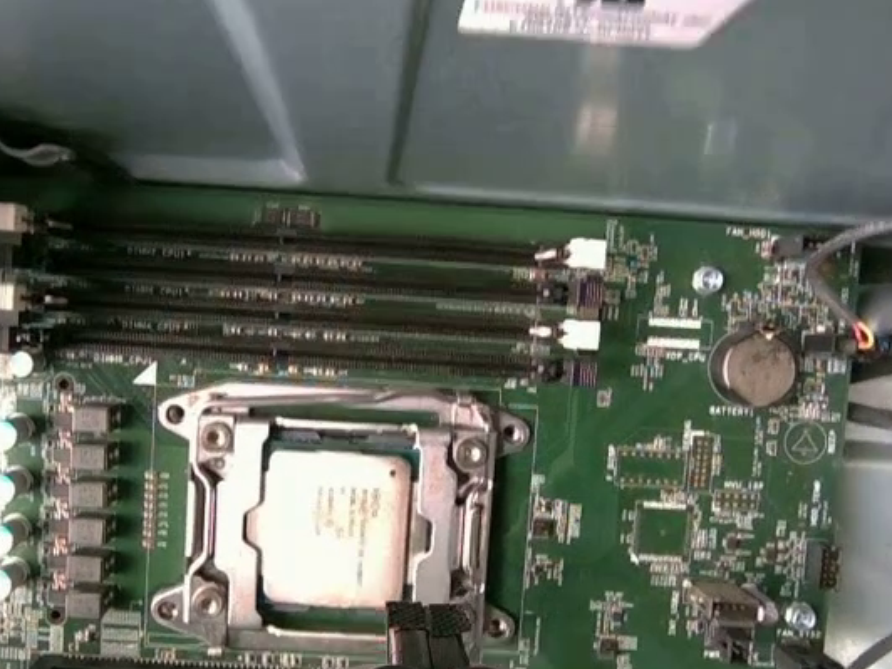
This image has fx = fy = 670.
1. Which arrow key, right or left, moves a cursor on this image from the thin locking lever toward the coin battery seen at column 758, row 366?
Right
2. To crop away whatever lies beyond the coin battery seen at column 758, row 366, on the side opposite the thin locking lever, which edge of the image would you trim, left or right?
Right
